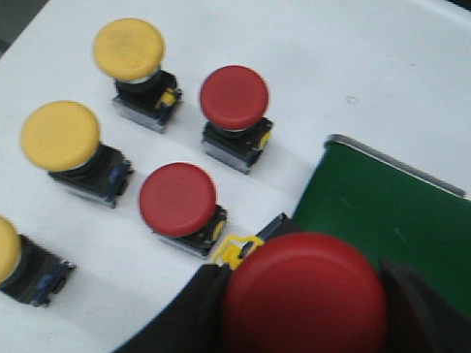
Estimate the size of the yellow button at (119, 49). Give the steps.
True size ≈ 3.7 cm
Opposite edges: (94, 49), (164, 49)
Size in the image = 164 - 94 = 70 px
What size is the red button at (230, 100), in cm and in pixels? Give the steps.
True size ≈ 3.7 cm
Opposite edges: (210, 121), (257, 75)
Size in the image = √((257 - 210)² + (121 - 75)²) = 66 px
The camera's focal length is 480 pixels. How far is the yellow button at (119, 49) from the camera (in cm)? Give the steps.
Distance = focal length × true size / size in the image = 480 × 3.7 / 70 = 25.4 cm
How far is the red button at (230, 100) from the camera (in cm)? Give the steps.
Distance = focal length × true size / size in the image = 480 × 3.7 / 66 = 26.9 cm
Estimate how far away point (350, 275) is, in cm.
10.4
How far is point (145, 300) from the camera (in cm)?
29.6
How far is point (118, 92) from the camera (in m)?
0.30
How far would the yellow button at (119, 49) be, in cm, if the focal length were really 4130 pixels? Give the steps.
Distance = focal length × true size / size in the image = 4130 × 3.7 / 70 = 218.3 cm
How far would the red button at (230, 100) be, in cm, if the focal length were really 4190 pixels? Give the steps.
Distance = focal length × true size / size in the image = 4190 × 3.7 / 66 = 234.9 cm
